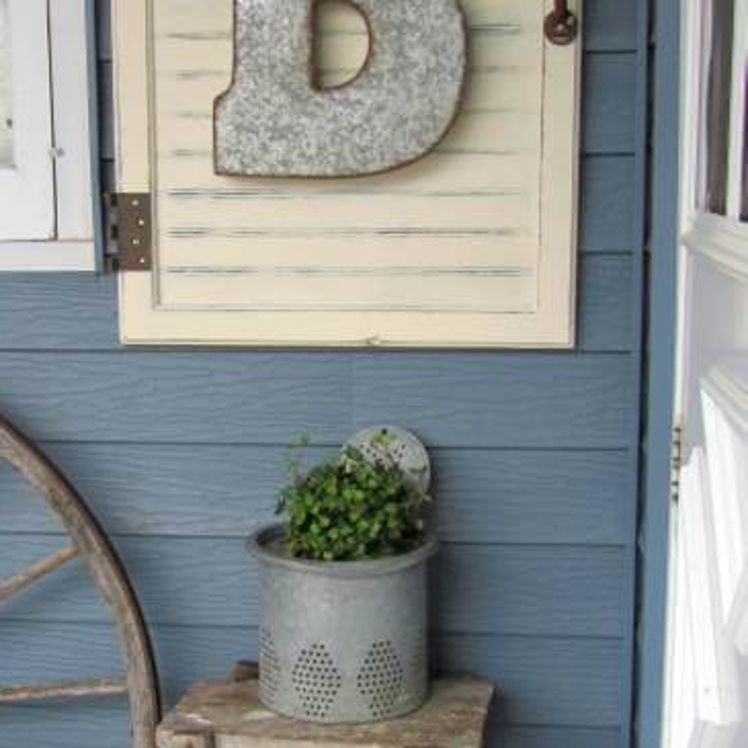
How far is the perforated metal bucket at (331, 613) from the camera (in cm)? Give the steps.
Opposite edges: (280, 525), (280, 715)
True span ≈ 23.3 cm
Apparent span = 715 − 525 = 190 px
Focal length ≈ 1560 px
Depth = focal length × true span / apparent span = 1560 × 23.3 / 190 = 191.3 cm
